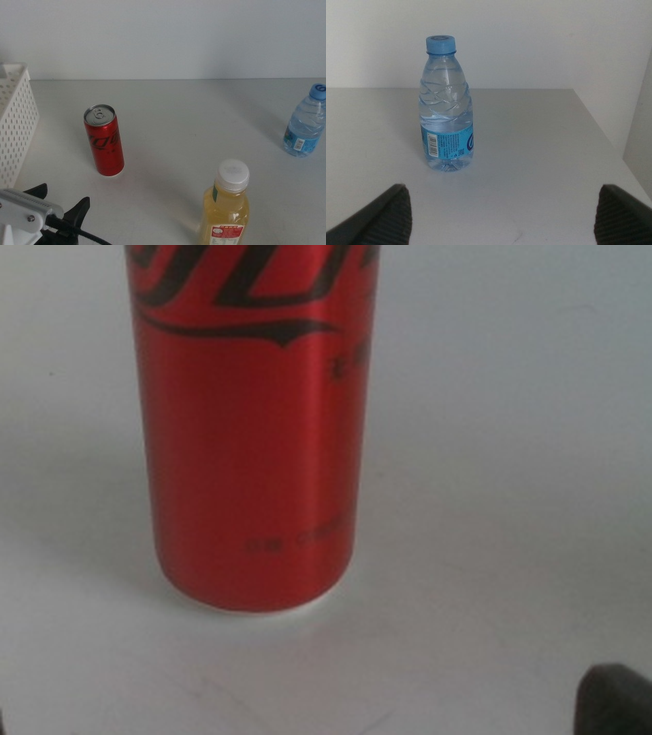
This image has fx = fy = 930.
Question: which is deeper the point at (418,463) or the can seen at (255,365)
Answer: I'd go with the point at (418,463).

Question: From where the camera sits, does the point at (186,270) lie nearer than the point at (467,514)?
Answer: yep

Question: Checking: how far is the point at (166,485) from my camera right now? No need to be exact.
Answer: Around 23 centimetres.

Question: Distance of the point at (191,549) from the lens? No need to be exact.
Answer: 23 centimetres or so.

